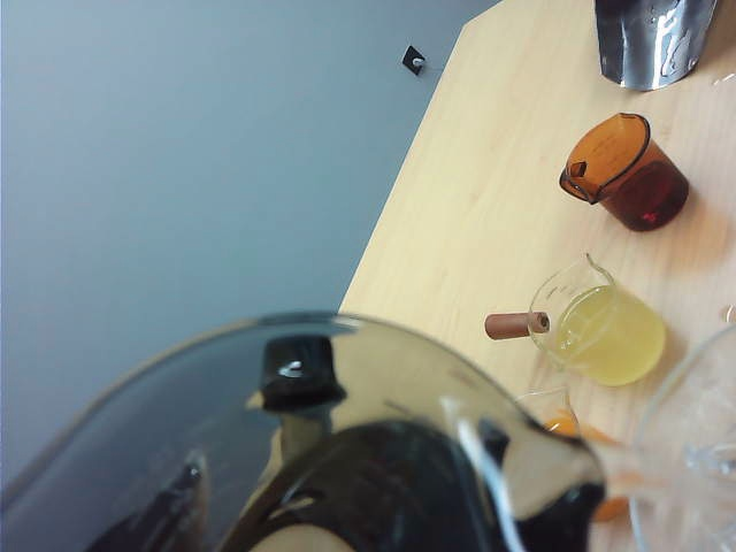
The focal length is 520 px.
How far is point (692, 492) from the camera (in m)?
0.266
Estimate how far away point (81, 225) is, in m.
1.424
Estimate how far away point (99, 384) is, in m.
1.432
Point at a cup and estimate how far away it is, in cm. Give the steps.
Position in the image: (616, 155)
Endpoints: (580, 140), (685, 200)
Size in the image = sqrt((685 - 580)**2 + (200 - 140)**2) = 121 px
Real size ~ 7.9 cm
Depth = focal length * real size / size in the image = 520 * 7.9 / 121 = 34.0 cm
